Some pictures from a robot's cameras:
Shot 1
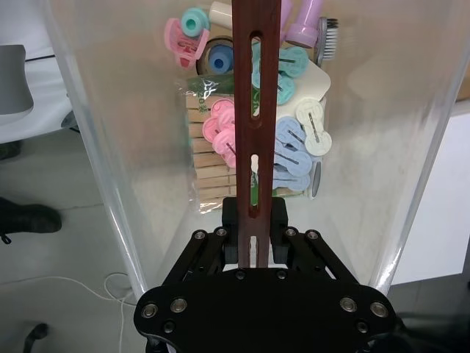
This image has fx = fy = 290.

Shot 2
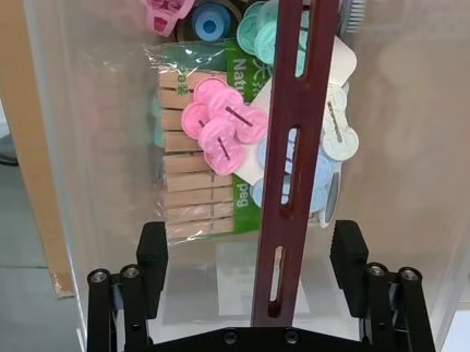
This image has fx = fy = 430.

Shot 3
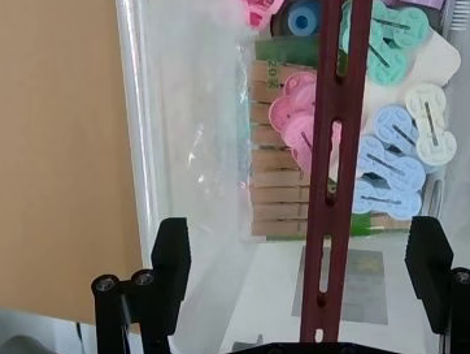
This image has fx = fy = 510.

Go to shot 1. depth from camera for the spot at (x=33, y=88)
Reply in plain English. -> The distance between the lens and the spot at (x=33, y=88) is 20.7 inches.
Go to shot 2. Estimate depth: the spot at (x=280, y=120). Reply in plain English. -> The depth at the spot at (x=280, y=120) is 6.3 inches.
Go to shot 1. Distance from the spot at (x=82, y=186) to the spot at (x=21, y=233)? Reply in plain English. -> The distance from the spot at (x=21, y=233) to the spot at (x=82, y=186) is 13.9 inches.
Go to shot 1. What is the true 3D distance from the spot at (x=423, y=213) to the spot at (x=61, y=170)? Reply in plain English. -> The distance from the spot at (x=423, y=213) to the spot at (x=61, y=170) is 41.3 inches.
